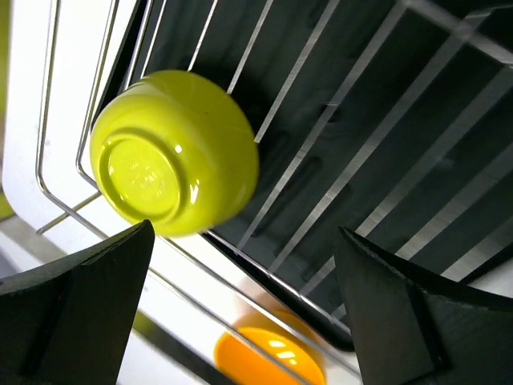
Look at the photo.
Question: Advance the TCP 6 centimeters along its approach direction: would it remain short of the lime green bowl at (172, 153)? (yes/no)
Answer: no

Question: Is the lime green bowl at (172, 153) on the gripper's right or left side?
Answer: left

